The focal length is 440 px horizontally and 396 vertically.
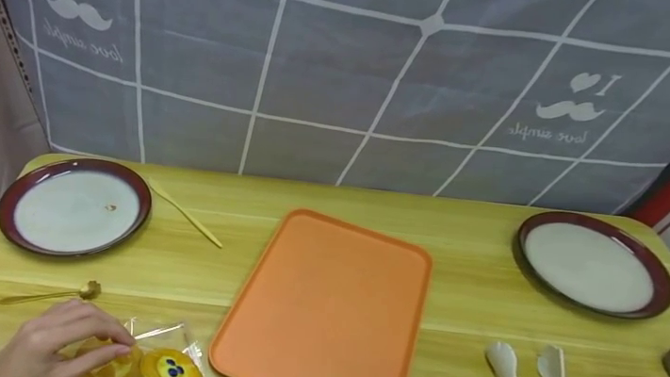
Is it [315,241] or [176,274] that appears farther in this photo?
[315,241]

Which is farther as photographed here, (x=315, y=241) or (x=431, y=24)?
(x=315, y=241)

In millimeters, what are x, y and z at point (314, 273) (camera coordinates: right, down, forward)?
(-26, 124, 571)

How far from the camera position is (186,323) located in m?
0.480

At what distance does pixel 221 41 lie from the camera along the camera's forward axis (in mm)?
515

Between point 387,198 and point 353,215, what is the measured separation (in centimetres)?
8.0

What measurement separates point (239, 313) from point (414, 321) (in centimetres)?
21.5

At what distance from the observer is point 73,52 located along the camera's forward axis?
1.784 feet

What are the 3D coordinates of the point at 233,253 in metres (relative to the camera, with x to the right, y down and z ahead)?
(-0.134, 0.097, 0.572)

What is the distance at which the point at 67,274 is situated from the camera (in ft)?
1.624

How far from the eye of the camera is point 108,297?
487 mm

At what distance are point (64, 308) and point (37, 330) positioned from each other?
40 mm

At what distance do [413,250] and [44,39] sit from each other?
58.9 cm

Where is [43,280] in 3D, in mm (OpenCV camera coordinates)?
(-360, 124, 480)

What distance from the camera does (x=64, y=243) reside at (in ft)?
1.712

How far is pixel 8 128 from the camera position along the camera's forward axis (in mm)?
681

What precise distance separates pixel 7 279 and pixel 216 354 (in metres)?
0.287

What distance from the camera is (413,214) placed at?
724mm

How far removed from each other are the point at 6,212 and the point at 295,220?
404mm

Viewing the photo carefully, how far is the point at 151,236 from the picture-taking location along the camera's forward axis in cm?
56.6
